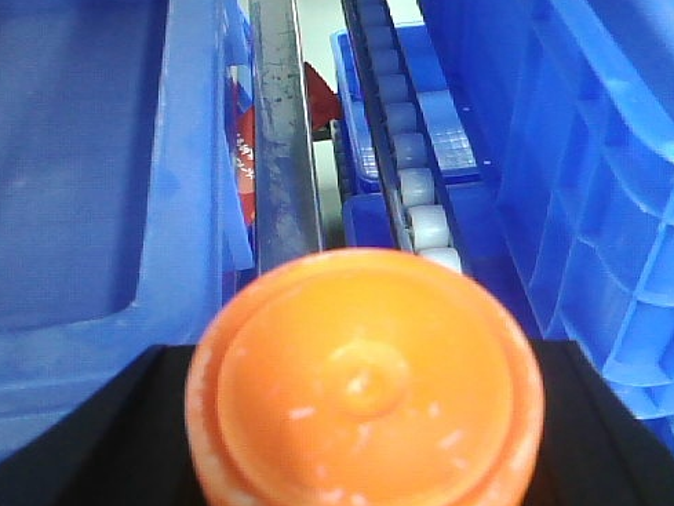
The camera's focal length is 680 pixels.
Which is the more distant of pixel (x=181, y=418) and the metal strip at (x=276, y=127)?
My answer is the metal strip at (x=276, y=127).
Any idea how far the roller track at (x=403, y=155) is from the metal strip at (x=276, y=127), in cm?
Straight line: 8.5 cm.
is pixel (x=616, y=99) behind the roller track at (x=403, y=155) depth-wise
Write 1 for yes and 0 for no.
0
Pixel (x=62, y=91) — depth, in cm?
It's roughly 49.5 cm from the lens.
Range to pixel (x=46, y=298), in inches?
Looks like 15.2 in.
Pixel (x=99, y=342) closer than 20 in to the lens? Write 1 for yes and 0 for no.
1
